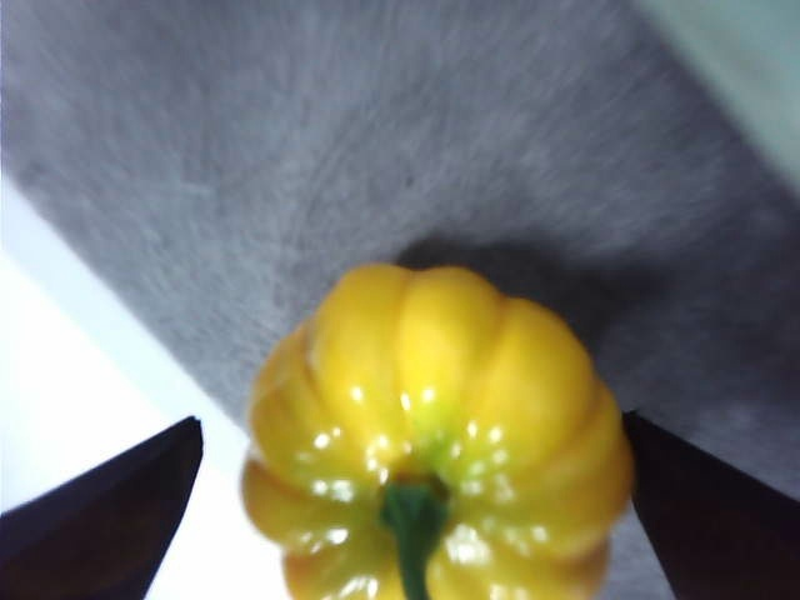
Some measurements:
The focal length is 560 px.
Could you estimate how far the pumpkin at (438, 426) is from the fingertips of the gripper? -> I estimate 1.2in.
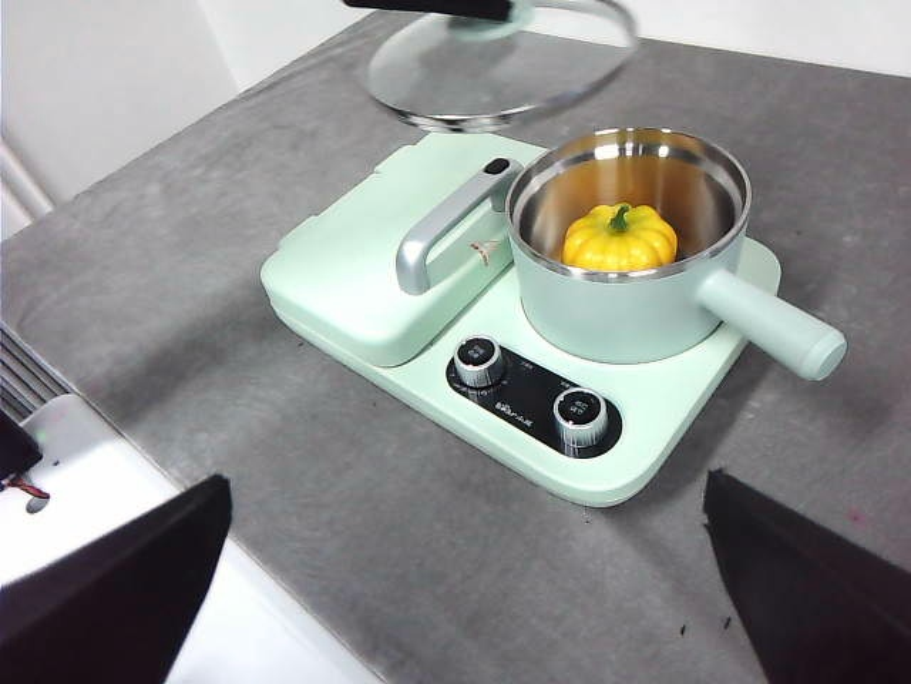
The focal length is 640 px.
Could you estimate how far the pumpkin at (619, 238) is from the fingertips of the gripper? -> I estimate 14.1in.
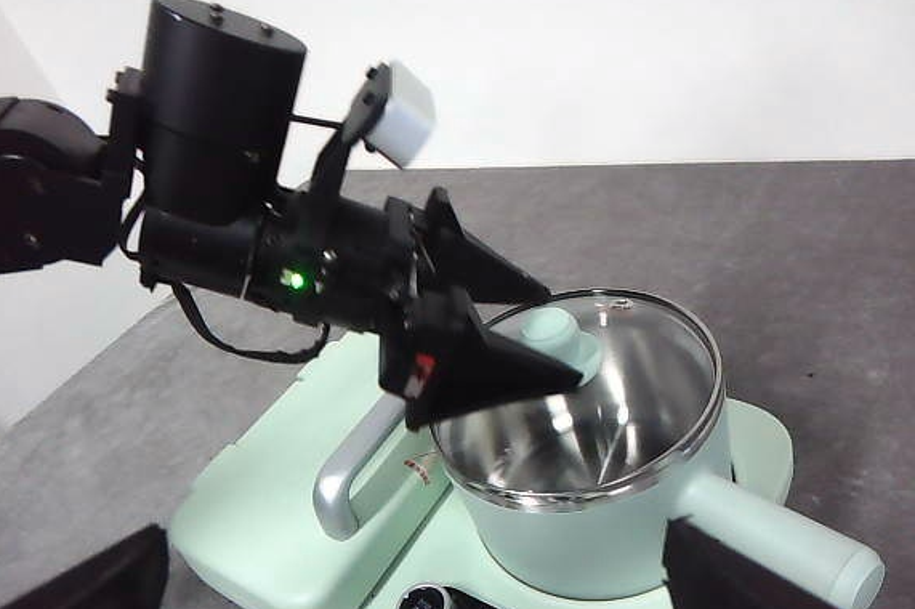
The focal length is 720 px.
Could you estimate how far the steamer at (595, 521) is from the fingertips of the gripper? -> I estimate 9.4in.
